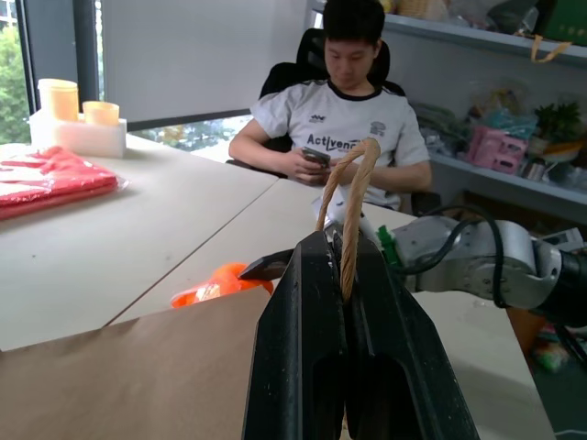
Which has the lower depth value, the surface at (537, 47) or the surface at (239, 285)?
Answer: The closer one is the surface at (239, 285).
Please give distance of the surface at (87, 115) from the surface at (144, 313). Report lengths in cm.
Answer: The distance is about 47.4 centimetres.
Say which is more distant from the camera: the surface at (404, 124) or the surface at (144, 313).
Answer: The surface at (404, 124) is more distant.
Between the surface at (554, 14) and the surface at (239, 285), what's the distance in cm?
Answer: Straight line: 140.4 centimetres.
